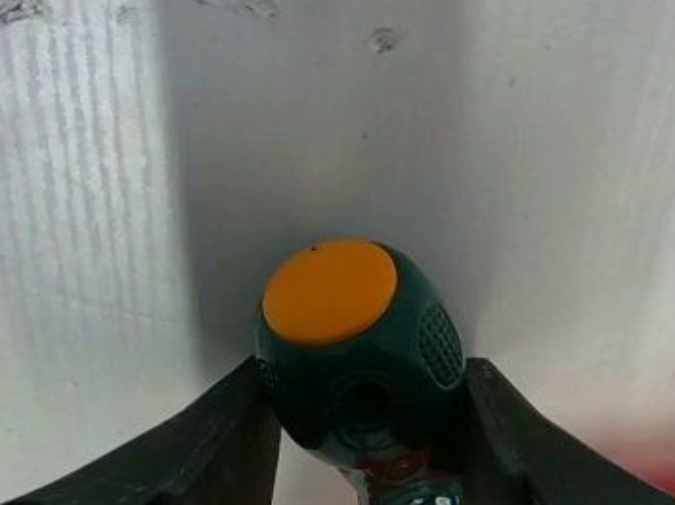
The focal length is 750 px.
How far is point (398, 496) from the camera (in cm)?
14.0
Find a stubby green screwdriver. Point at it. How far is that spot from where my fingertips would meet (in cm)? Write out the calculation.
Where the fingertips would meet: at (366, 373), depth ≈ 14.9 cm
Stubby green screwdriver: at (347, 307), depth ≈ 12.2 cm
Ahead = object depth - fingertip depth = 12.2 - 14.9 = -2.7 cm
Right of the fingertips ≈ -0.2 cm
Down from the fingertips ≈ -1.4 cm
Straight-line distance = sqrt(ahead^2 + right^2 + down^2) = sqrt((-2.7)^2 + (-0.2)^2 + (-1.4)^2) = 3.0 cm
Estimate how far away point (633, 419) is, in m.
0.173
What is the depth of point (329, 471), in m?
0.168
